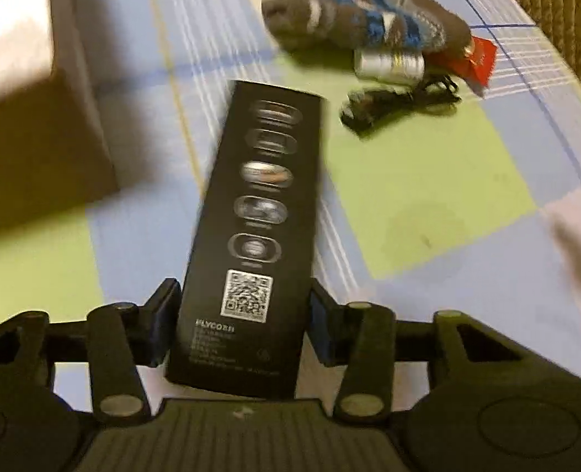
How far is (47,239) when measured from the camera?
21.1cm

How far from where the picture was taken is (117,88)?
0.249 metres

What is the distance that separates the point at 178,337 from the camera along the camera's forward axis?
124 millimetres

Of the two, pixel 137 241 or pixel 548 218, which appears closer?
pixel 137 241

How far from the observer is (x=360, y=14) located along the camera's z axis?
23.2 centimetres

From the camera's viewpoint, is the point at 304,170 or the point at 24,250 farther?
the point at 24,250

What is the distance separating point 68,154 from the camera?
0.160 meters

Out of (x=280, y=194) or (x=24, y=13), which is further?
(x=24, y=13)

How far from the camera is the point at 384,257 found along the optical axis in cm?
24.1

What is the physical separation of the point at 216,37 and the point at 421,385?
0.271 meters

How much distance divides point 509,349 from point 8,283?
242 millimetres

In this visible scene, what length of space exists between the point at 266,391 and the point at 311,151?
0.289 ft

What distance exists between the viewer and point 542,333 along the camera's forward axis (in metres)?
0.240

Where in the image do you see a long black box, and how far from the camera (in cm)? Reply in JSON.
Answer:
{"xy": [260, 219], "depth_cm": 14.1}

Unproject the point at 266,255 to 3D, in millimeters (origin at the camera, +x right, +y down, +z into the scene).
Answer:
(-8, 7, 137)

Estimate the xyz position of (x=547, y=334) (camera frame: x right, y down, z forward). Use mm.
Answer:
(179, 73, 240)

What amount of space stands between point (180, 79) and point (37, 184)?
0.434ft

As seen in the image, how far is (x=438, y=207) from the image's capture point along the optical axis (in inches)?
10.15
